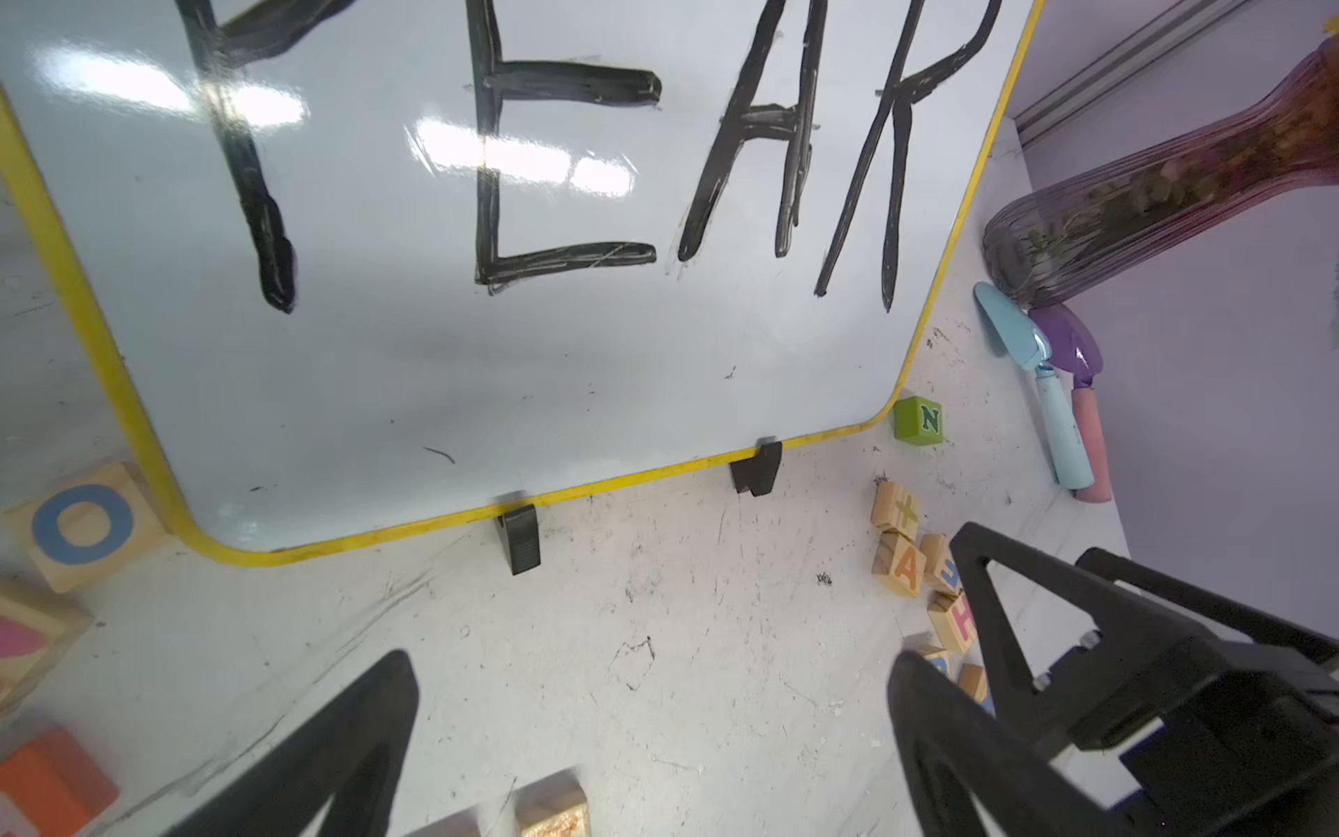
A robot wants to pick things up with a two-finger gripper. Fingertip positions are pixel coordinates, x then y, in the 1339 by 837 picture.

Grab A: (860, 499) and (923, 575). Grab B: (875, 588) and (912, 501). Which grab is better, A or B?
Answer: B

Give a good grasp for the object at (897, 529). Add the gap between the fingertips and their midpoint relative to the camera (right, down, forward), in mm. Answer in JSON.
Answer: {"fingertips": [[892, 609], [894, 476]], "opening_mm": 88, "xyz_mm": [168, 85, 335]}

